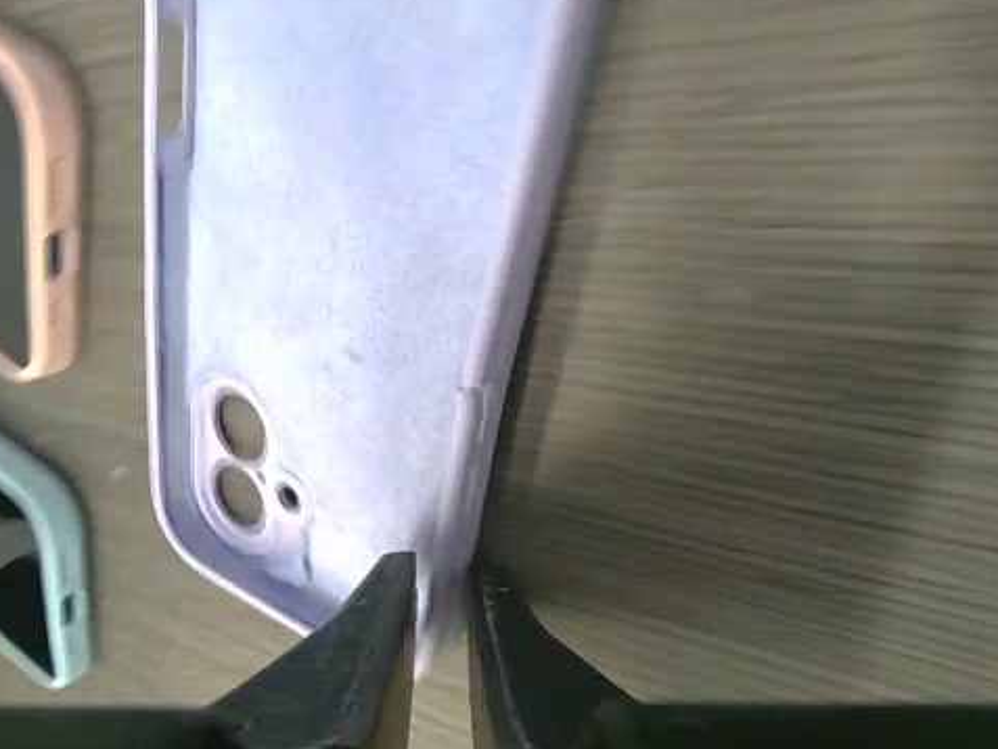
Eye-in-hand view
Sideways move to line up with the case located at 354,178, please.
0.5 in to the left
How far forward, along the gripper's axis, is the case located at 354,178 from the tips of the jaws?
about 1.7 in
